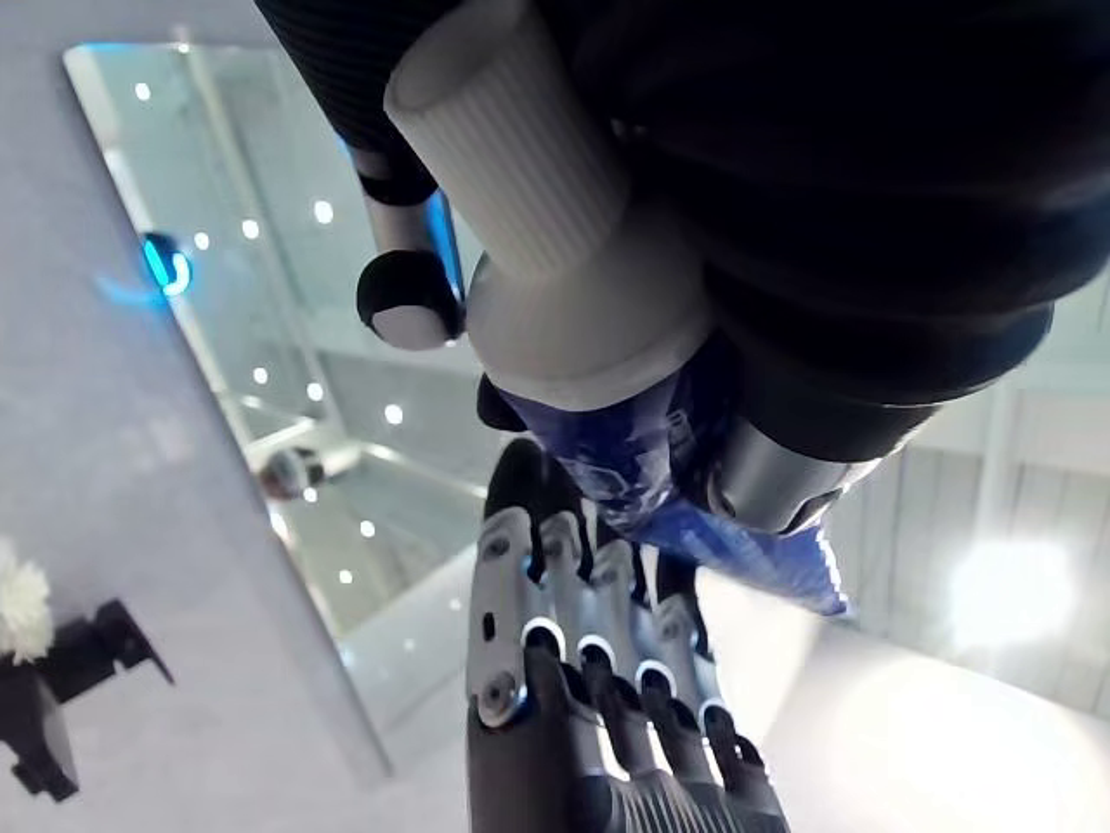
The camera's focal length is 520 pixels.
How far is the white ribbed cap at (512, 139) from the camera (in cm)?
6.1
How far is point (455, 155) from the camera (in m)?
0.061
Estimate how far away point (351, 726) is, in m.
0.601
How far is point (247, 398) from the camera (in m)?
0.472
